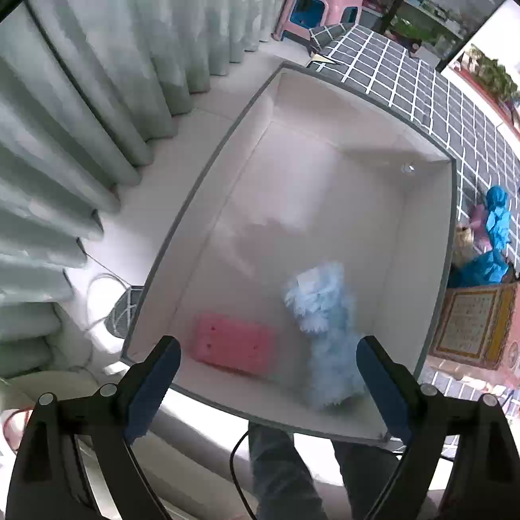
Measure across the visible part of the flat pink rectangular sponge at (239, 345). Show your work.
Physical size ≈ 7.7 cm
Edges: (193, 335), (275, 354)
Size in the image = sqrt((275 - 193)^2 + (354 - 335)^2) = 84 px
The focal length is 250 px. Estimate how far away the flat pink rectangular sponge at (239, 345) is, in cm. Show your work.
Distance from the camera = focal length * physical size / size in the image = 250 * 7.7 / 84 = 22.9 cm
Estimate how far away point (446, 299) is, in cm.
21.0
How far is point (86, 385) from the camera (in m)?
0.600
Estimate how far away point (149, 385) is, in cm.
7.4
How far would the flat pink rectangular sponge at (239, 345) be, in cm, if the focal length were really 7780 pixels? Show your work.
Distance from the camera = focal length * physical size / size in the image = 7780 * 7.7 / 84 = 713.2 cm
